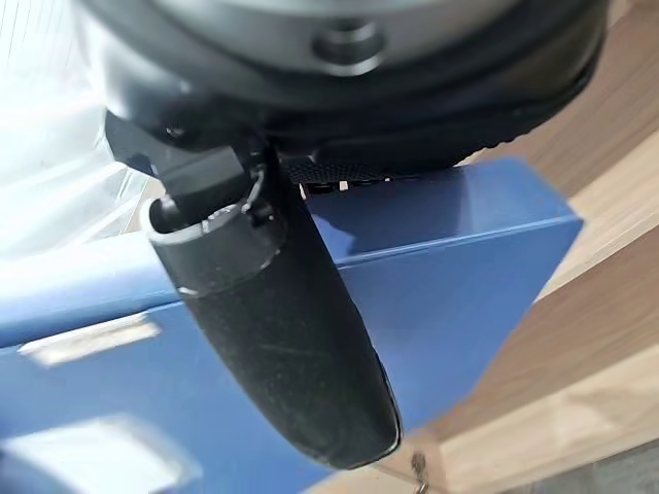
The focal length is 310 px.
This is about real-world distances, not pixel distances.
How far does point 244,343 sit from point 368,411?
0.122 ft

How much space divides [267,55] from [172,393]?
0.137 metres

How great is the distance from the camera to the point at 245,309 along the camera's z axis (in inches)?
2.47

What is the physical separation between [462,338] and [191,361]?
0.418ft

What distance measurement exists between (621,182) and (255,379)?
1.391ft

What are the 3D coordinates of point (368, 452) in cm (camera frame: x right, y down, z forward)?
(1.0, 5.2, 8.3)

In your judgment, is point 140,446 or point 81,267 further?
point 140,446

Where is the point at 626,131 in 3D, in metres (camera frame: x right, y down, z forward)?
(0.337, -0.143, 0.351)

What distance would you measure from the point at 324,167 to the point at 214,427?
0.152 m

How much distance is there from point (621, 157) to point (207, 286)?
458mm

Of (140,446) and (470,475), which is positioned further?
(470,475)

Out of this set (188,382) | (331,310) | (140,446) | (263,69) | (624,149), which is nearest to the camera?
(263,69)

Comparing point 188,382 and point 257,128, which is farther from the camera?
point 188,382

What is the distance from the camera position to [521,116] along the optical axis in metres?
0.058

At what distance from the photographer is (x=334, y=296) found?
7.0 centimetres

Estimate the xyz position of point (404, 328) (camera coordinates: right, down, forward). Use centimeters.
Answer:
(3.4, 3.2, 14.0)

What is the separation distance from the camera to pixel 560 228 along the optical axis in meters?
0.116

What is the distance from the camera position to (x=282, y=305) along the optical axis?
64mm

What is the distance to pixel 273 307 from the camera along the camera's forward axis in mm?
63

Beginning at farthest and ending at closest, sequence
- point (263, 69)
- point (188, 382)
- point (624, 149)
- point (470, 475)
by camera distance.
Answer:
point (470, 475)
point (624, 149)
point (188, 382)
point (263, 69)

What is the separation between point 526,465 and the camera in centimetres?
56.7

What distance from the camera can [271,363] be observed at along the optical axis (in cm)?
6.9

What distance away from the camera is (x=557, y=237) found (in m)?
0.119
